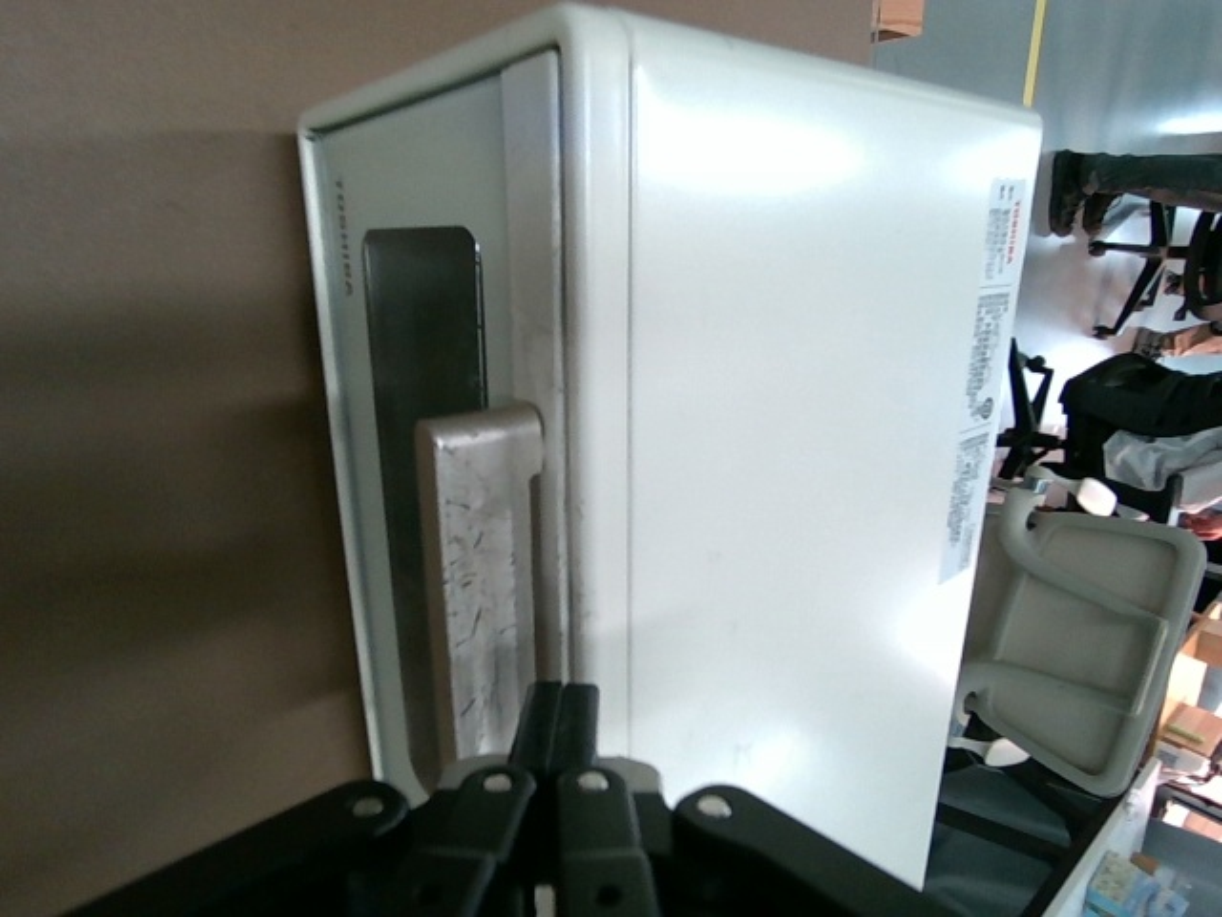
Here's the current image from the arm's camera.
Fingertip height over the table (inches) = 8.8
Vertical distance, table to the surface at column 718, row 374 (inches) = 8.3
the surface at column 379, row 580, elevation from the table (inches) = 1.9
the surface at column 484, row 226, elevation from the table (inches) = 6.5
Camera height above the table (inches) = 13.1
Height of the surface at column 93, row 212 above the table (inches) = 0.0
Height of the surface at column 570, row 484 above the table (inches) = 7.9
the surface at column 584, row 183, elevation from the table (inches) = 8.1
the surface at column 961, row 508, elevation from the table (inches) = 8.3
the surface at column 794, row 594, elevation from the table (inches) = 8.3
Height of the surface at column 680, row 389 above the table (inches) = 8.3
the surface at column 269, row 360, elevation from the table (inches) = 0.0
